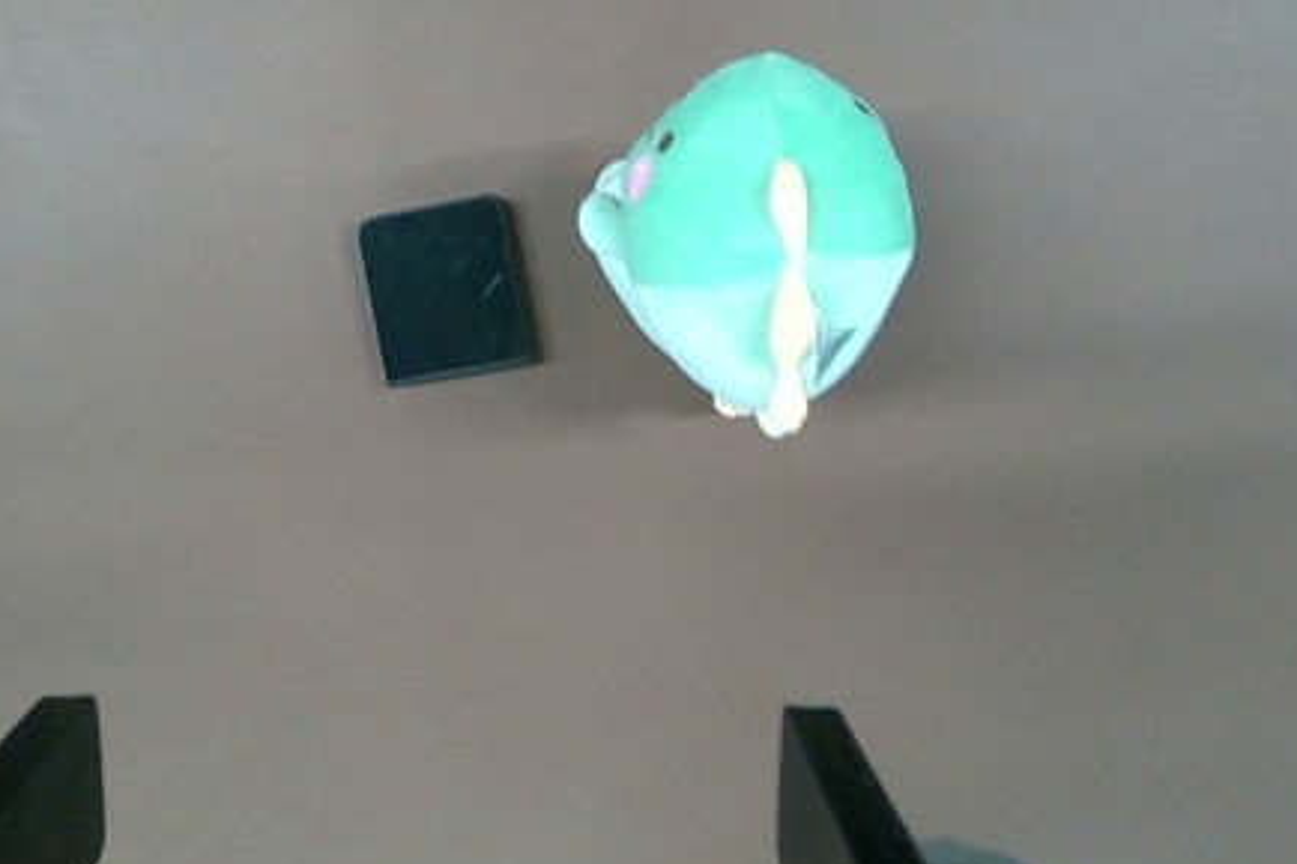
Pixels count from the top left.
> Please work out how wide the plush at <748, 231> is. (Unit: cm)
I'd estimate 10.9 cm.
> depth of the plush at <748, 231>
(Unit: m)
0.382 m from the camera.
